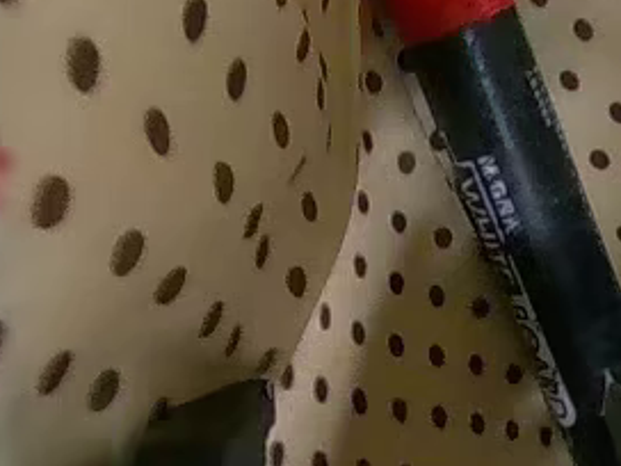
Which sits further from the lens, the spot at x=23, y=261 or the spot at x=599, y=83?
spot at x=599, y=83
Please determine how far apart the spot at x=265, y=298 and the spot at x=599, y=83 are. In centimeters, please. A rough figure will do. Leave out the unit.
6
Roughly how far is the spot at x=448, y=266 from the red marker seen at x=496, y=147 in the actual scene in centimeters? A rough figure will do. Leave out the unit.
2
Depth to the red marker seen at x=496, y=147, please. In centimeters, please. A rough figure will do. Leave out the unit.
12
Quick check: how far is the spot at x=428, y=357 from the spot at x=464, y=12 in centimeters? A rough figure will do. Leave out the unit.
5
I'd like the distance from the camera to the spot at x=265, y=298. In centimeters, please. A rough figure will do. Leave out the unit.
11
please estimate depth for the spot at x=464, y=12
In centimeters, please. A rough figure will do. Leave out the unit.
12
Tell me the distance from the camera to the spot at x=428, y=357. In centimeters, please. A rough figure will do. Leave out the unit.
13
